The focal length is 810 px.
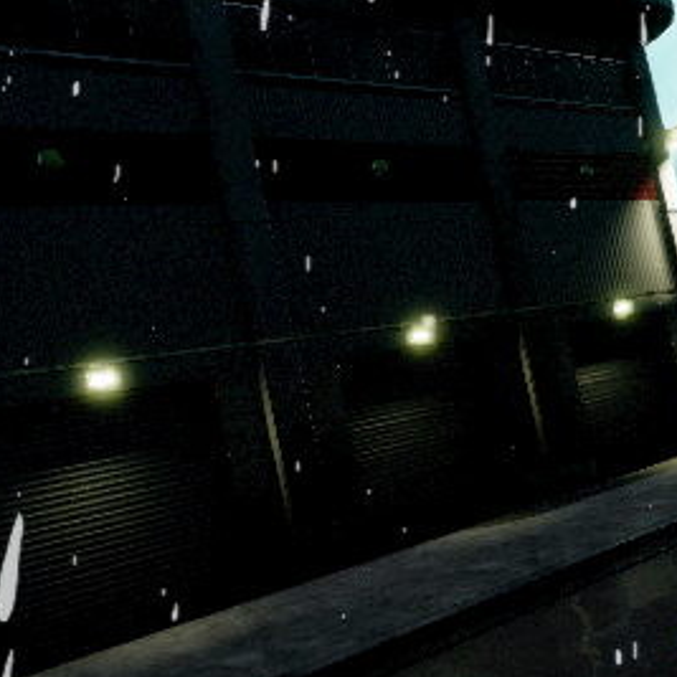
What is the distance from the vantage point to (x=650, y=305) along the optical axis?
25.4m

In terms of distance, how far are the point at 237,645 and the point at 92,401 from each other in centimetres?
551

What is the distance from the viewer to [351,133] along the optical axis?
64.2ft

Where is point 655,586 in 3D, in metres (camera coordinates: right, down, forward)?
(4.45, 3.56, 11.51)

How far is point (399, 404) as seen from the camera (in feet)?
62.6

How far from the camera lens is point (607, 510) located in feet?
56.5

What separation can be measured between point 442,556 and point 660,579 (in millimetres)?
4737

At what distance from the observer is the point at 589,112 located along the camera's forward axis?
25.6 metres

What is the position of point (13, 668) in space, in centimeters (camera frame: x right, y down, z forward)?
(-544, 553, 1283)

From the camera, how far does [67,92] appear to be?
50.7 ft

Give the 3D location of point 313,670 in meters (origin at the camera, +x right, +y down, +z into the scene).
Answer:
(-0.33, 4.09, 9.60)

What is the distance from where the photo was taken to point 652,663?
853cm

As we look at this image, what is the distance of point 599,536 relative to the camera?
48.0 ft

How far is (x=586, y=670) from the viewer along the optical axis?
8.66 meters
